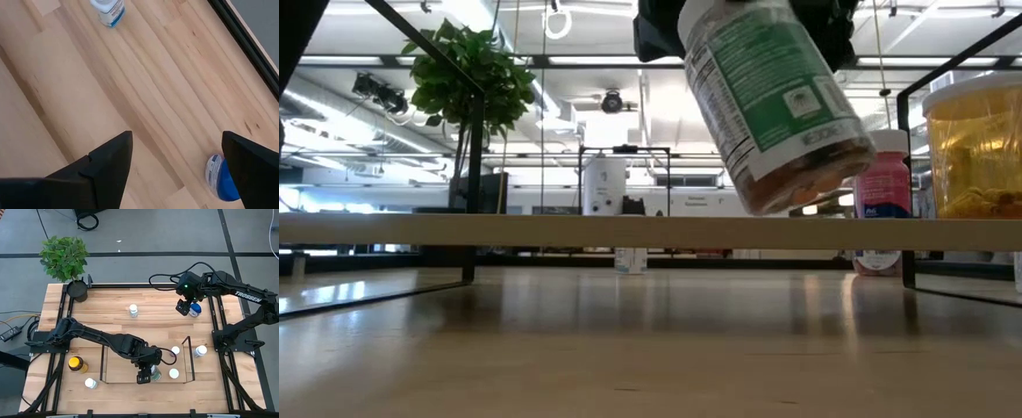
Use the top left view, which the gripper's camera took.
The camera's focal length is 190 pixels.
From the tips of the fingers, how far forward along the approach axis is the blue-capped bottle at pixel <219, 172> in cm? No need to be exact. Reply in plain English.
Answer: Approximately 14 cm.
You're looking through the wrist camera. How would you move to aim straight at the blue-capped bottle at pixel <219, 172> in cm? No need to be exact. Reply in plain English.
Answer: Shift 8 cm to the right and 14 cm down.
